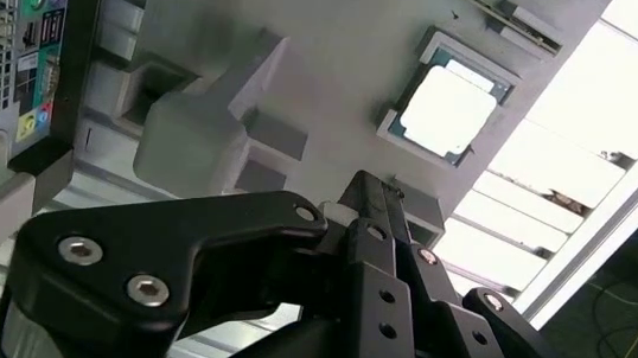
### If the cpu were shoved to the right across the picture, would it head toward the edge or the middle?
The edge

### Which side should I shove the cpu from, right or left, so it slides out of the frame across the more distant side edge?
Right

